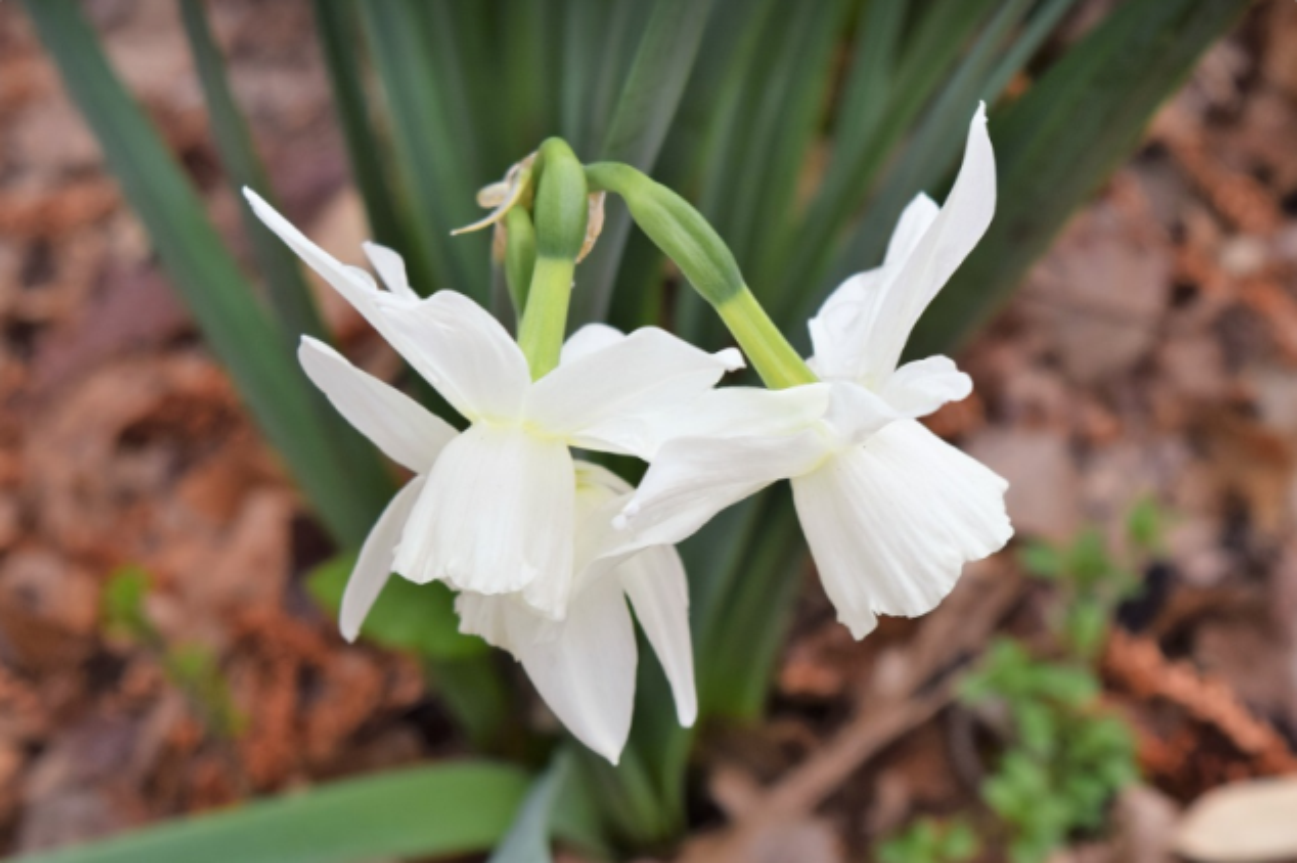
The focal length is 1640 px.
**how big is the daffodil petal near [935, 252] lengthwise
Report lengths in centimetres.**
3.2 cm

